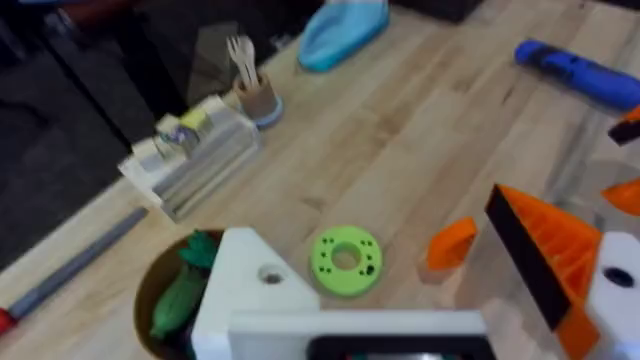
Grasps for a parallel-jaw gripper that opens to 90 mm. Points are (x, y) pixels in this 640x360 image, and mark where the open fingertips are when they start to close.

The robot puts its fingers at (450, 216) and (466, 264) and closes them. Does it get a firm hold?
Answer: Yes

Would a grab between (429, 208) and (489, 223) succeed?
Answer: No

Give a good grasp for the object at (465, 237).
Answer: [[422, 244], [486, 235]]

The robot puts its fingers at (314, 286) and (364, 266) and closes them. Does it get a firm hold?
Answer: No

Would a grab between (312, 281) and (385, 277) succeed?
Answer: Yes

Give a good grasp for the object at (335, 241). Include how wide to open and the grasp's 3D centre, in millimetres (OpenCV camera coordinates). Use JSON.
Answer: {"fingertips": [[347, 262], [388, 258]], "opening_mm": 52, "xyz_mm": [64, 97, 459]}

